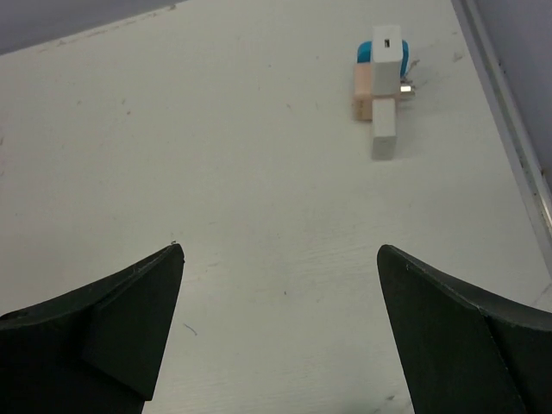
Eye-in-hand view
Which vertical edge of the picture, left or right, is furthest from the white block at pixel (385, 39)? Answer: left
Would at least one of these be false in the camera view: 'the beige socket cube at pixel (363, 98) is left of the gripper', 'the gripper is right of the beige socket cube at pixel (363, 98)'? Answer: yes
